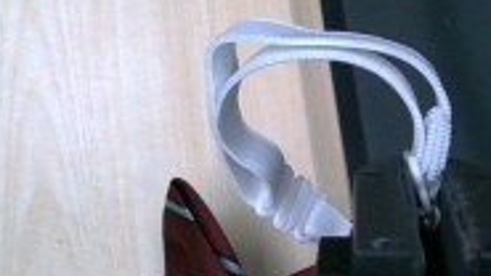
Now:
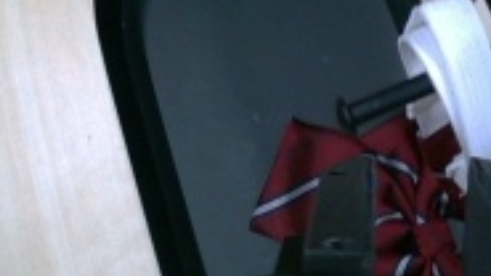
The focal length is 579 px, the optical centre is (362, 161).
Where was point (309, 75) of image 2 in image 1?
out of view
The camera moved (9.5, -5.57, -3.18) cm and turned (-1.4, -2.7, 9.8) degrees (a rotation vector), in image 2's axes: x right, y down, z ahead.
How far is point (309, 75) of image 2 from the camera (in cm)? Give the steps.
In image 1: out of view, so can't triangulate
Depth by eye ≈ 30.3 cm
